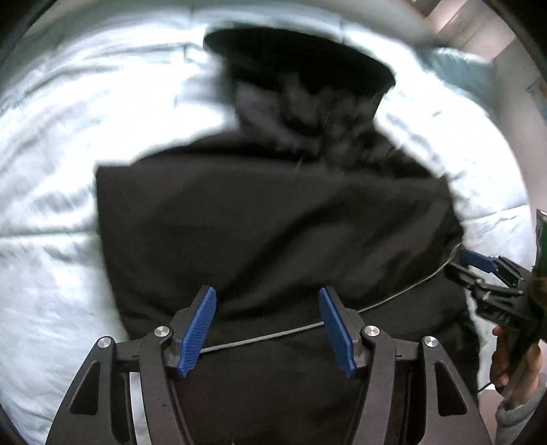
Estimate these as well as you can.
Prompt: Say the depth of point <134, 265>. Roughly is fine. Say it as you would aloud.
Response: Fifteen centimetres.

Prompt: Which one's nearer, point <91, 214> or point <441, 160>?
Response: Point <91, 214>.

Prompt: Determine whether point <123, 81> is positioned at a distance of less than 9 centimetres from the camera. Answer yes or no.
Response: No.

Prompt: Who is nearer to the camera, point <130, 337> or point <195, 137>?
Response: Point <130, 337>.

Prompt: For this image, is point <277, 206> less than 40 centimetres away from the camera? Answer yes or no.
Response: Yes.

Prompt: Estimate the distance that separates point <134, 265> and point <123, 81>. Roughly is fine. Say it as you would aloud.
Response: Twenty-five centimetres.

